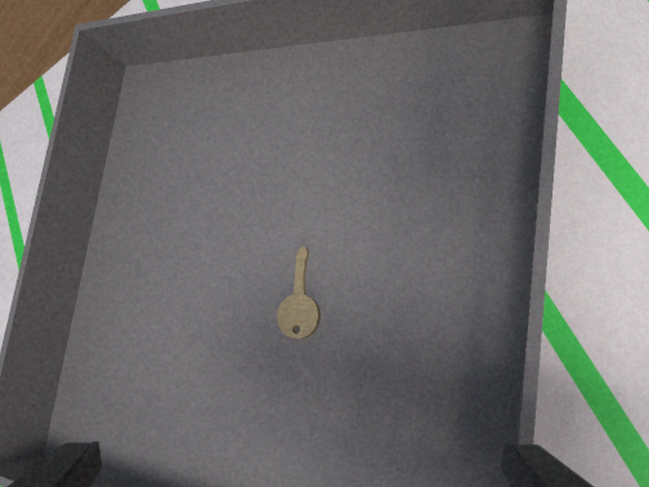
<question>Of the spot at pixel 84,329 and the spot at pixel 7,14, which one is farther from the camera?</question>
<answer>spot at pixel 7,14</answer>
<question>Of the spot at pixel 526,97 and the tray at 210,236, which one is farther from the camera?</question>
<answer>tray at 210,236</answer>
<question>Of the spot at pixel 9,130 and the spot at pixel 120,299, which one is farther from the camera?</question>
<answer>spot at pixel 9,130</answer>
